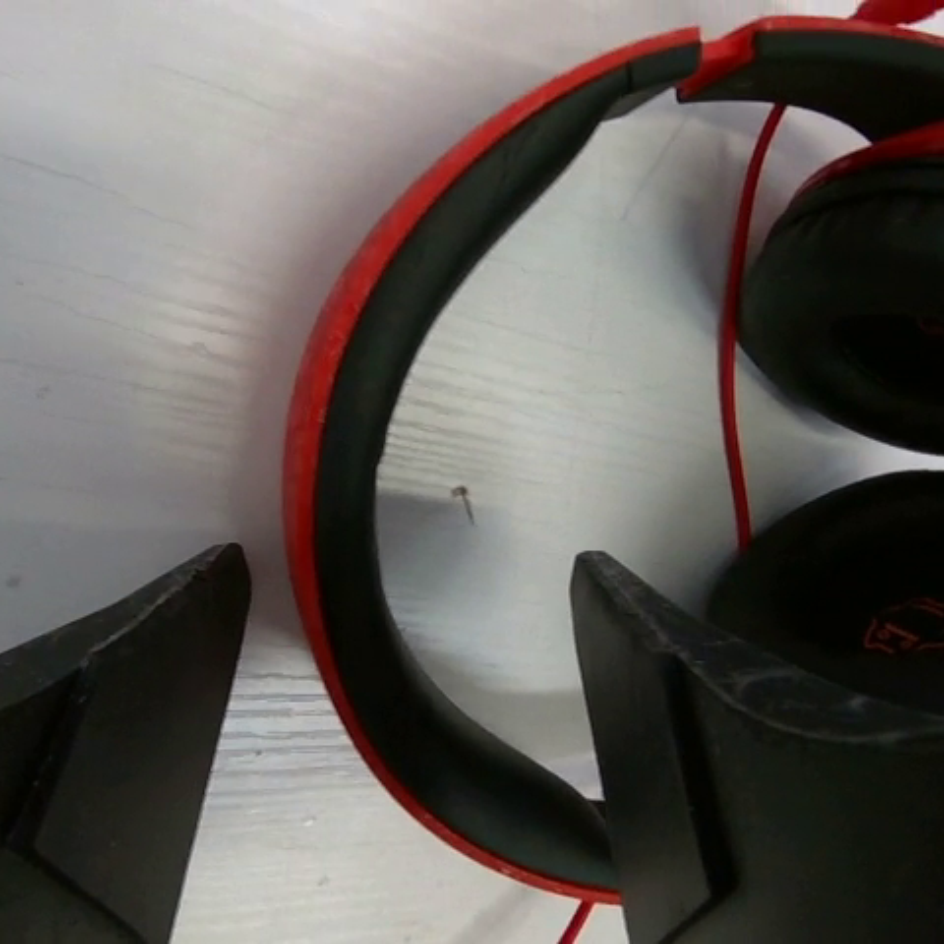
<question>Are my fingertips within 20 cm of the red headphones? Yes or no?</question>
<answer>yes</answer>
